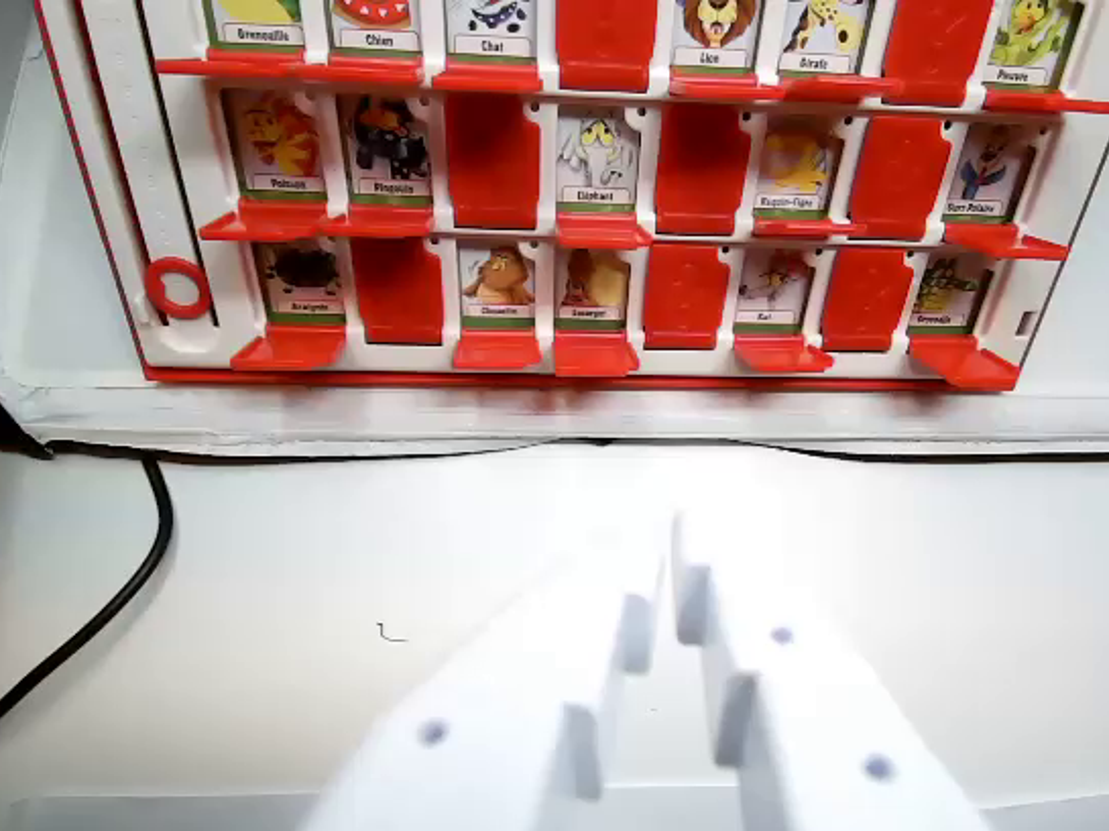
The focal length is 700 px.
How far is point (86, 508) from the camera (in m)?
0.257
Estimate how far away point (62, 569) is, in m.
0.247
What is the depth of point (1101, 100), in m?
0.220
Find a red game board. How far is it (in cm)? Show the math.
Pixel: (611, 373)
Edge pixels: (94, 195), (1087, 195)
Apparent span = 1087 − 94 = 993 px
Actual span ≈ 31.8 cm
Distance = focal length × actual span ÷ apparent span = 700 × 31.8 ÷ 993 = 22.4 cm
